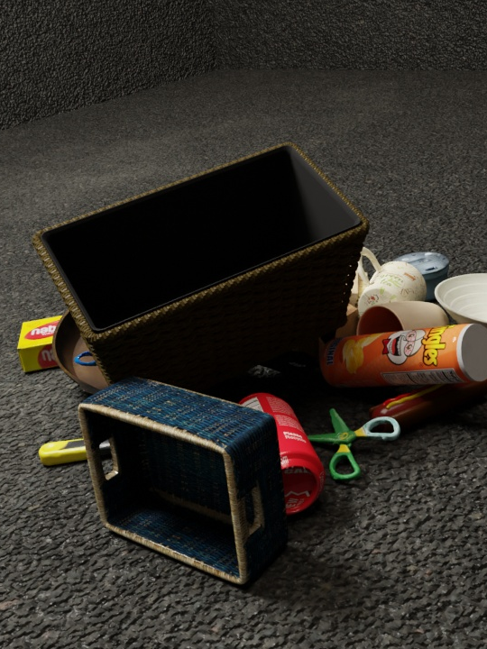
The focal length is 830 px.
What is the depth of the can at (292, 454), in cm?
84.6
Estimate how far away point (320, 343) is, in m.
1.08
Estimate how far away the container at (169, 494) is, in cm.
76.8
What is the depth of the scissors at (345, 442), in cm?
89.2
